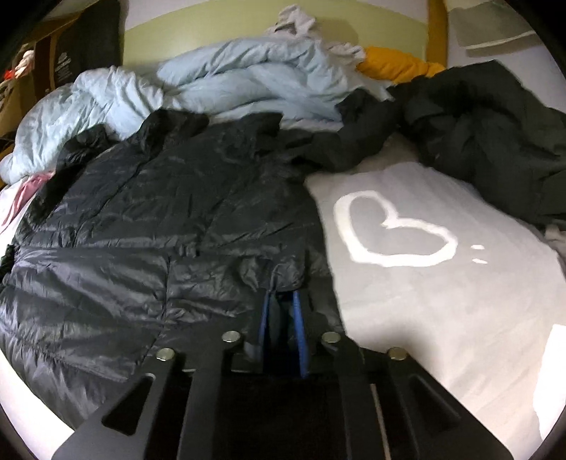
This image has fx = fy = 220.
* **closer to viewer the slippery dark quilted puffer jacket @ (159, 212) vs the heart-printed sheet @ (442, 301):** the heart-printed sheet
* **the black puffer jacket @ (149, 226) depth estimate:** 18.3 centimeters
* **the slippery dark quilted puffer jacket @ (159, 212) to the light-blue duvet @ (219, 85) dist:** 45.5 centimeters
* **the light-blue duvet @ (219, 85) distance to camera:** 45.2 centimeters
* **nearer of the spot at (260, 62) and the spot at (415, 114):** the spot at (415, 114)
